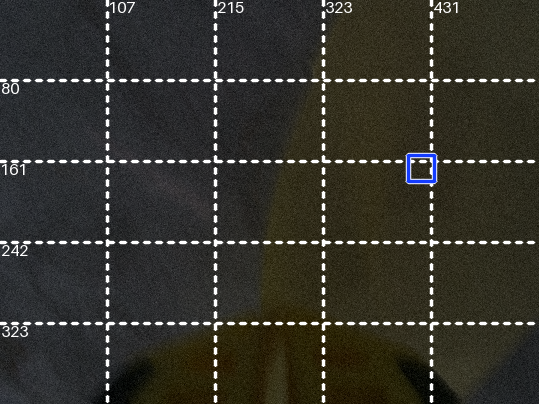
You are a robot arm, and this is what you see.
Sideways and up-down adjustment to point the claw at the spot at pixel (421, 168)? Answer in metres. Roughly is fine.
right by 0.04 metres, up by 0.04 metres
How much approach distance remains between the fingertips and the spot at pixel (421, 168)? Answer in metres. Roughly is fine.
0.02 metres
